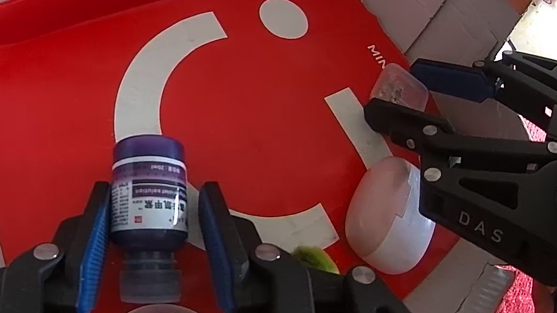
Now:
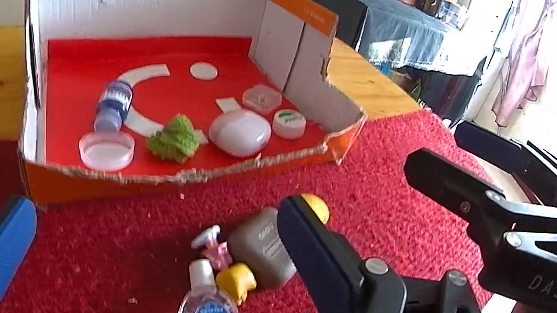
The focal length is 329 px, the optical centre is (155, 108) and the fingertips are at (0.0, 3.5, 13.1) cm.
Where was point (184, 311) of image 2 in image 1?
out of view
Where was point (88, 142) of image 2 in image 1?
out of view
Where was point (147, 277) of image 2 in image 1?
out of view
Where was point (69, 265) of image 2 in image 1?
out of view
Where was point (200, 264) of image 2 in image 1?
out of view
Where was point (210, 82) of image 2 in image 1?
[303, 44]
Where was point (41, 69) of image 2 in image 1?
out of view
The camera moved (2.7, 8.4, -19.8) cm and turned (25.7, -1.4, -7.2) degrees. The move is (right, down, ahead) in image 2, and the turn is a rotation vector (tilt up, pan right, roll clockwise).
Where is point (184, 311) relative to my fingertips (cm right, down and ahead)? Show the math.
Match in image 1: out of view, so can't triangulate
Depth by eye ≈ 15.1 cm
Right of the camera ≈ 1.5 cm
Down from the camera ≈ 10.9 cm
From the fingertips = (right, down, depth) - fingertips = (1.5, 10.9, 15.1) - (0.0, 3.5, 13.1) = (1.5, 7.4, 2.0) cm
Between the fingers? no
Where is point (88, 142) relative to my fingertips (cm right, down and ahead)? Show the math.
Match in image 1: out of view, so can't triangulate
Depth by eye ≈ 24.6 cm
Right of the camera ≈ -5.2 cm
Down from the camera ≈ 2.6 cm
From the fingertips = (right, down, depth) - fingertips = (-5.2, 2.6, 24.6) - (0.0, 3.5, 13.1) = (-5.2, -0.9, 11.5) cm
Between the fingers? no
